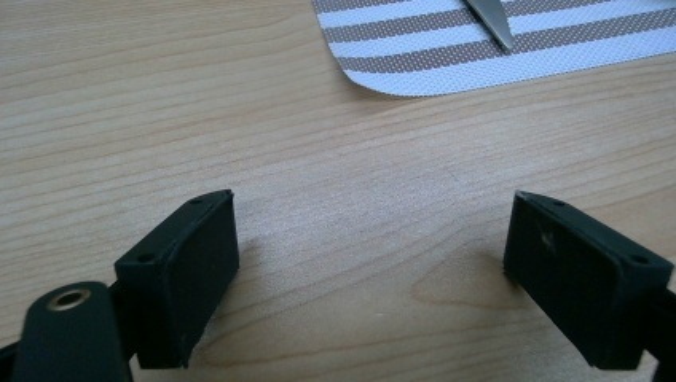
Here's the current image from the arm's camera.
Subtracting the depth of the point at [479, 156] from that of the point at [222, 48] gives 2.4 cm.
Subtracting the depth of the point at [453, 311] from that of the point at [225, 139] gives 2.7 cm.
The estimated distance from the point at [453, 311] to the point at [292, 185] is 6.2 cm.
The camera's distance to the point at [247, 298] comes out to 9.8 cm.
The camera is separated from the point at [373, 234] by 10.7 cm.
